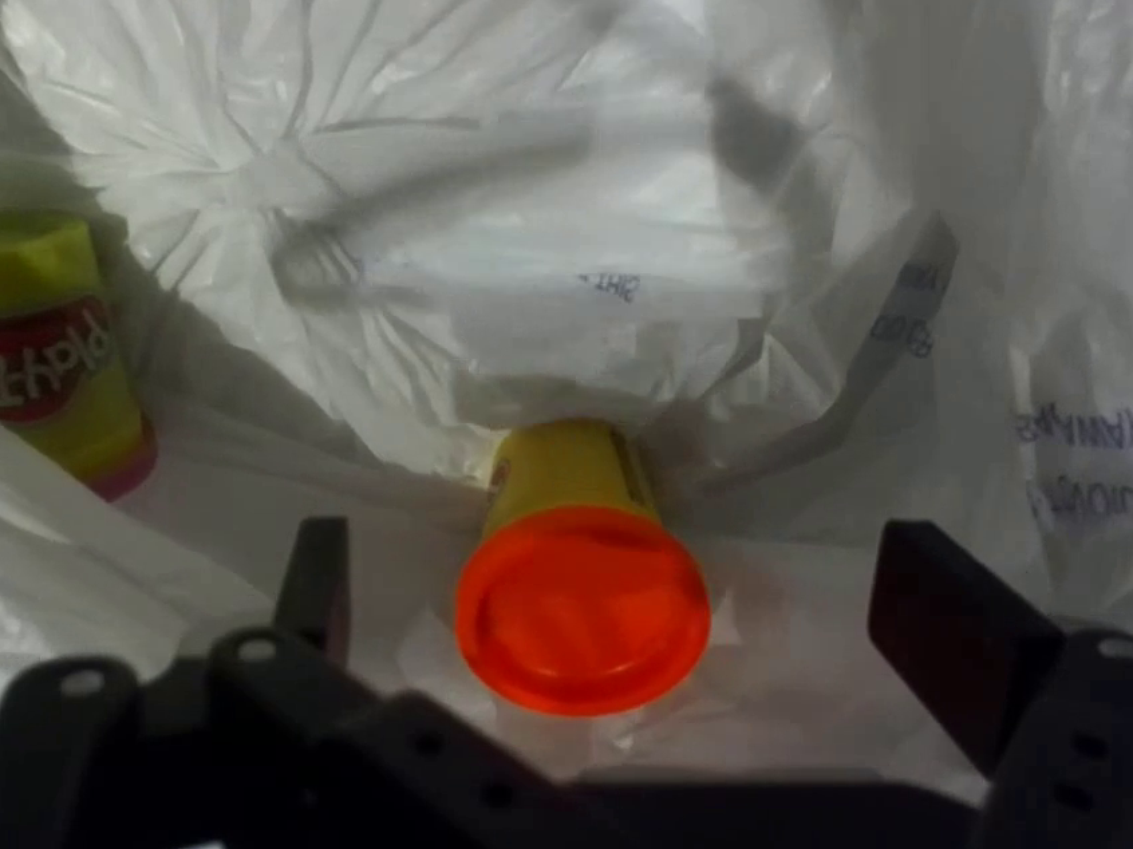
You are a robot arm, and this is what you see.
A point one quarter of the way from the orange lid toward the yellow-green jar lies on which side of the orange lid, left or right?
Answer: Left.
With sorted(objs, key=lambda o: o.x), would the yellow-green jar appear before or after a detection at the image's centre column?
Answer: Before.
